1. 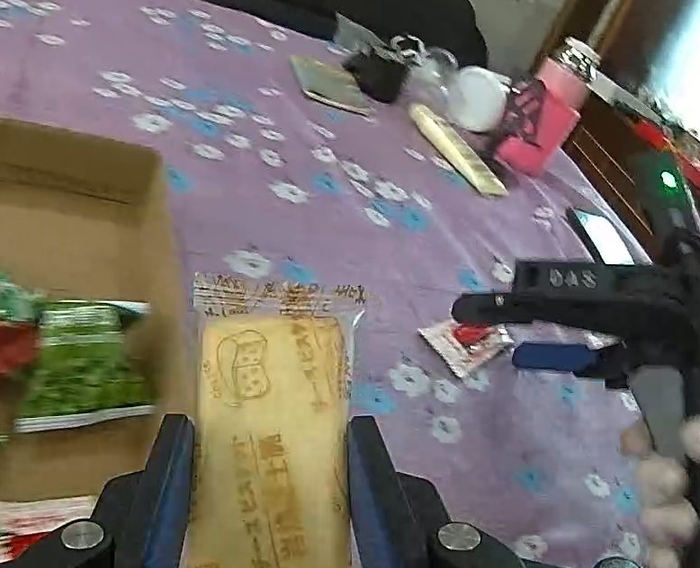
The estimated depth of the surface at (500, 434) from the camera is 30 centimeters.
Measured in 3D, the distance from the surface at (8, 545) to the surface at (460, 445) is 22 centimeters.
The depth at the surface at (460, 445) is 28 centimeters.
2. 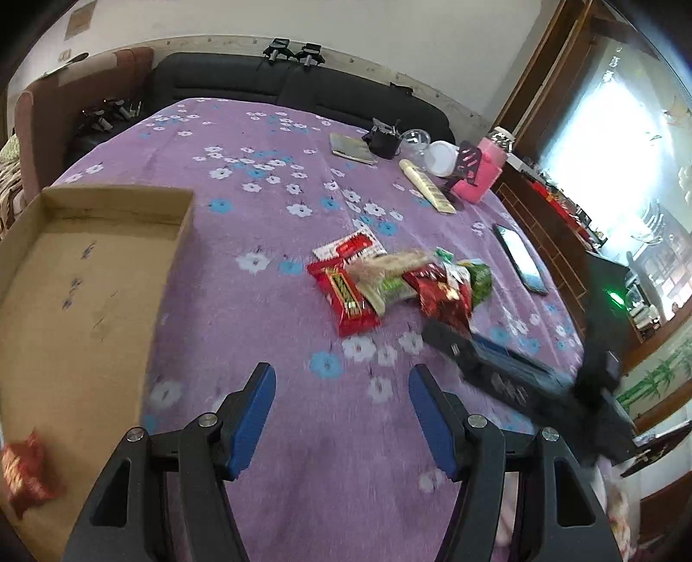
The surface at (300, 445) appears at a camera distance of 14 centimeters.
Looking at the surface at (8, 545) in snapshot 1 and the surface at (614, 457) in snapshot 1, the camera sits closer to the surface at (8, 545) in snapshot 1.
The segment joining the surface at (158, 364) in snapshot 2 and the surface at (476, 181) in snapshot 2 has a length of 56 centimeters.
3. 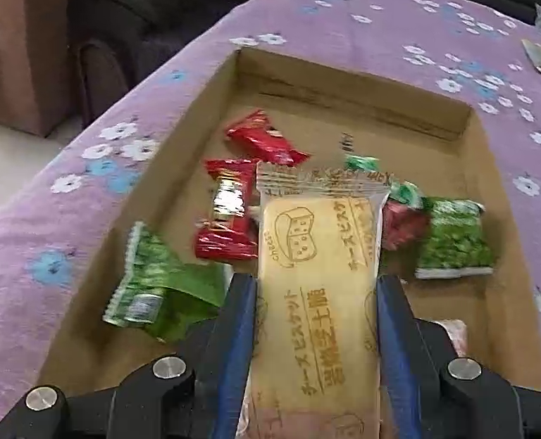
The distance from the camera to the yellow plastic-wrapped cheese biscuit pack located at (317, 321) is 11 centimeters.
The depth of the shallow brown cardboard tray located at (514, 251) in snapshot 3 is 22 centimeters.
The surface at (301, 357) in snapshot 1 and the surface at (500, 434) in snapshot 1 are 21 centimeters apart.
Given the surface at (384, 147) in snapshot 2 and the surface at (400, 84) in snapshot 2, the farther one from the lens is the surface at (400, 84) in snapshot 2.
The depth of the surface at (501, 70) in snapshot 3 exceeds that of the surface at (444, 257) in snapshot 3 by 25 centimeters.
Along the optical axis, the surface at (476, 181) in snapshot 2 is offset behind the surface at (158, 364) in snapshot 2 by 31 centimeters.
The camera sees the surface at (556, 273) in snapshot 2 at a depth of 80 centimeters.
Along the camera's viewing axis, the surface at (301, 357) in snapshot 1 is 13 centimeters out.
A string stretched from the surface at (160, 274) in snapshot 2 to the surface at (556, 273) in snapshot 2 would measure 118 centimeters.
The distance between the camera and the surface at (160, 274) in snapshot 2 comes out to 17 centimeters.
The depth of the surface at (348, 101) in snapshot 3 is 34 centimeters.
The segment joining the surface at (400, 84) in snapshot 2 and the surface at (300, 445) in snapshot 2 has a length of 181 centimeters.
